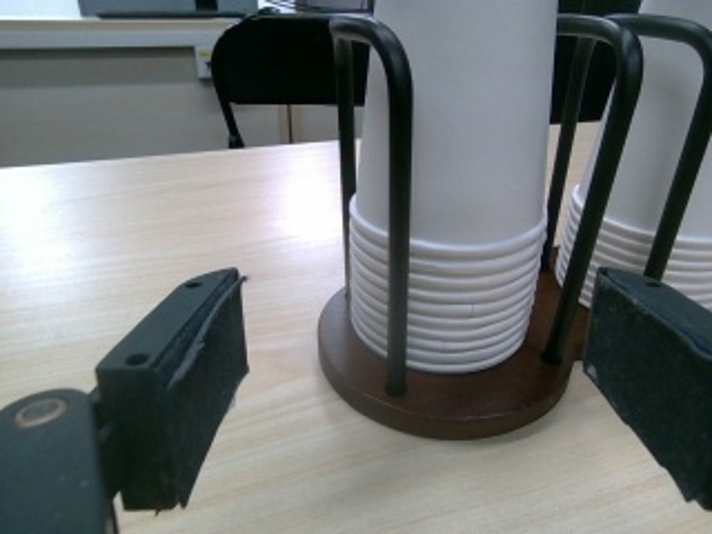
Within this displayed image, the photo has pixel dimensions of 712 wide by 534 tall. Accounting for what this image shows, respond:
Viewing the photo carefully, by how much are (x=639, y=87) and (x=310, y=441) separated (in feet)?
0.504

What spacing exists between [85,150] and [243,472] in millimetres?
1484

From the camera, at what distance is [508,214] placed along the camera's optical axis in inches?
6.21

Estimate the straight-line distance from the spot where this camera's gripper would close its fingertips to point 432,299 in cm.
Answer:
5.7

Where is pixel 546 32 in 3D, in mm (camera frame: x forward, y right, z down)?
(142, 57, -70)

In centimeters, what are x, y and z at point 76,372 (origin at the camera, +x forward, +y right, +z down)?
(20.2, -11.6, 4.4)

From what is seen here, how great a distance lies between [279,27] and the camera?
875mm

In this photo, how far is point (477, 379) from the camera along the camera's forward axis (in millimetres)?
180

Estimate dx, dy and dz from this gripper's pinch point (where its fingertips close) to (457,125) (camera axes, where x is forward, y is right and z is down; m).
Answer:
(0.031, 0.018, -0.050)

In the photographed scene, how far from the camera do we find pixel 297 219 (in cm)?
34.2

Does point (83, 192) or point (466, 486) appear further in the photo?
point (83, 192)

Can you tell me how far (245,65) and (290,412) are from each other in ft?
2.964

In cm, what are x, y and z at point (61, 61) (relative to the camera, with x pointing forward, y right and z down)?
(127.0, -76.9, -53.8)

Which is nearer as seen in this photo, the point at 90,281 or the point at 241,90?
the point at 90,281

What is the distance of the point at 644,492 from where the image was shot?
15.0 centimetres

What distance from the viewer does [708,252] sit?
0.603 ft

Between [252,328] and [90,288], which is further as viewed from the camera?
[90,288]

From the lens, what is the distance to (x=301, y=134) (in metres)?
1.581

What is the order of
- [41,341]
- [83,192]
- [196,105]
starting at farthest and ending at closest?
[196,105]
[83,192]
[41,341]

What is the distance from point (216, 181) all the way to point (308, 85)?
0.639m

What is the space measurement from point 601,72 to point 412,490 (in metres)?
0.967

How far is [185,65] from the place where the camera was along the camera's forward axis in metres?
1.370

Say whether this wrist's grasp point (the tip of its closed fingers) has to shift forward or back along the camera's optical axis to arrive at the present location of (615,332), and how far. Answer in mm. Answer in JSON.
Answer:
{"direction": "back", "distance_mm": 22}

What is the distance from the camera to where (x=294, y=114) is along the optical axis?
5.074ft

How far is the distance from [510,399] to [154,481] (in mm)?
134

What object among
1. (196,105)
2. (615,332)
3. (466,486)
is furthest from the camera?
(196,105)

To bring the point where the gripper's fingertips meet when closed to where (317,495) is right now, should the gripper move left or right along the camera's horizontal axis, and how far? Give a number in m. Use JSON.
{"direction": "left", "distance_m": 0.025}
